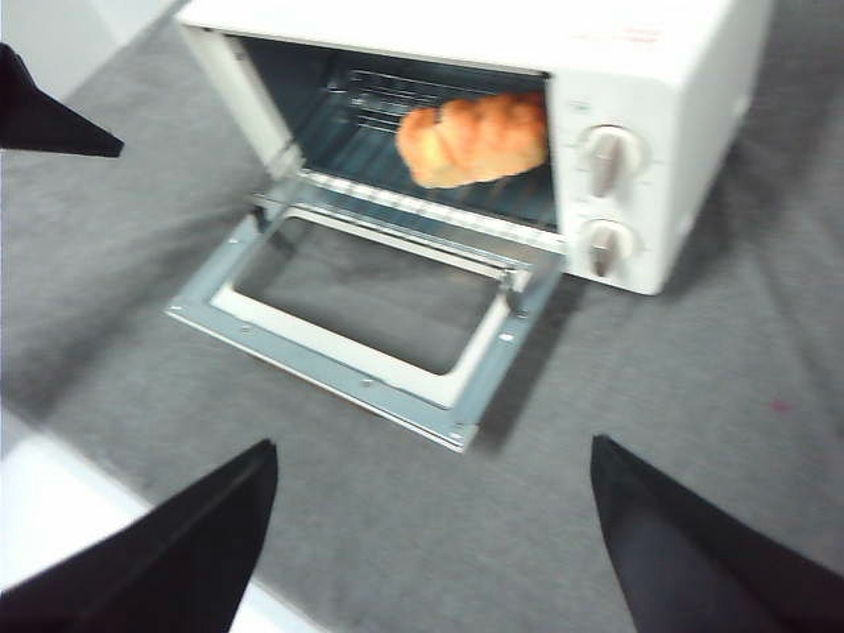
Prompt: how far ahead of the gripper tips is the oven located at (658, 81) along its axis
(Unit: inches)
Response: Around 7.7 inches.

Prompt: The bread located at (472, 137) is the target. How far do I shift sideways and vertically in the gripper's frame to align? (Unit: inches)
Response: Right 1.1 inches; up 1.5 inches.

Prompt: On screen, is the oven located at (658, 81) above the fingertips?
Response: Yes.

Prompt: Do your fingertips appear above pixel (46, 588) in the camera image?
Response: Yes.

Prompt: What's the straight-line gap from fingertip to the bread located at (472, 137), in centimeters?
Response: Around 31.8 centimeters.

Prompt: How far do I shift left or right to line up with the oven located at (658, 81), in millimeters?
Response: Right 105 millimeters.

